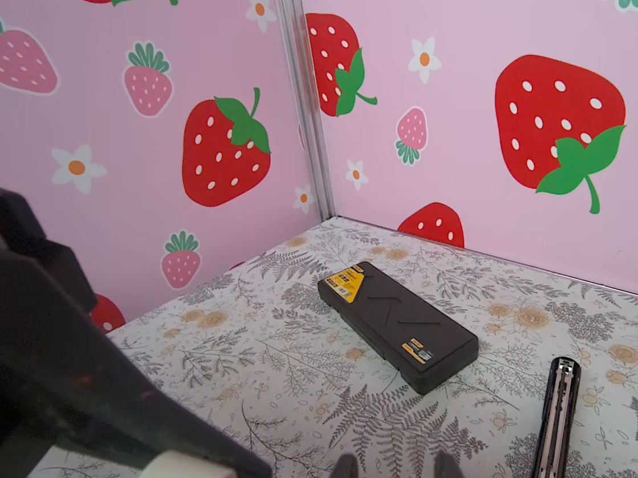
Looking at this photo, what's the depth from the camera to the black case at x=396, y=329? Roughly 441 mm.
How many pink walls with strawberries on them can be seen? There are two pink walls with strawberries on them.
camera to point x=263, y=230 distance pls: Roughly 836 mm.
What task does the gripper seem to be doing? Probably picking up objects
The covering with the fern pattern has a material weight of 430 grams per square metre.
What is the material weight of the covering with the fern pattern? Its material weight is 430 grams per square metre.
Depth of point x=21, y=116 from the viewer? Roughly 579 mm.
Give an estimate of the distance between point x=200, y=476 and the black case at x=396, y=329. Roughly 379 mm.
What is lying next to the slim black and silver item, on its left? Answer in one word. Case
